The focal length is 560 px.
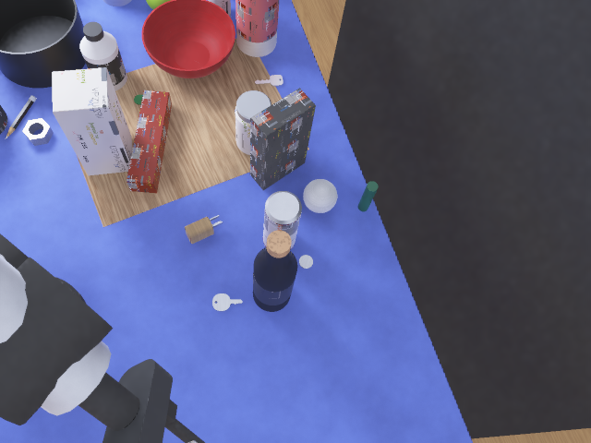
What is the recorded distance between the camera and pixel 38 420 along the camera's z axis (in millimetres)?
796

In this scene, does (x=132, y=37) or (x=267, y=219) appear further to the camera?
(x=132, y=37)

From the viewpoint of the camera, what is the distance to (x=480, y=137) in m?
1.057

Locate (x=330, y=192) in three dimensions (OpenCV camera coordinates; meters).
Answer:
(0.056, -0.047, 0.911)

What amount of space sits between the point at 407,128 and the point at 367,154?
32.6 centimetres

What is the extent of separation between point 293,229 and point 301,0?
5.041 feet

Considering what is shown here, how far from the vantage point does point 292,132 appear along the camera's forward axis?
84.7cm

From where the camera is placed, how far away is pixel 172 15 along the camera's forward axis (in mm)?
1043

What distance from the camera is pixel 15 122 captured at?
965 mm

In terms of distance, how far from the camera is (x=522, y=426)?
1.196 metres

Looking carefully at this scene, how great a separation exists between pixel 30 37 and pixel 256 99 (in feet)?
1.554

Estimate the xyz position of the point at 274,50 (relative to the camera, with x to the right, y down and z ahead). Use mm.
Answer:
(-40, -327, 1079)

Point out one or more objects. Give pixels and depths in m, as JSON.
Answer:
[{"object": "nut", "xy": [35, 126], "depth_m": 0.964}, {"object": "cylinder", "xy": [367, 196], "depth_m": 0.905}, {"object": "bottle", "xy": [274, 272], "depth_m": 0.732}]

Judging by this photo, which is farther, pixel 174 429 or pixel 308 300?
pixel 308 300

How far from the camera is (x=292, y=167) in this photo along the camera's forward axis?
963 millimetres

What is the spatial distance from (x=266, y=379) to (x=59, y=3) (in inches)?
30.14

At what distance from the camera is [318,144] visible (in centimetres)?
100.5

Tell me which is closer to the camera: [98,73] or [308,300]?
[98,73]
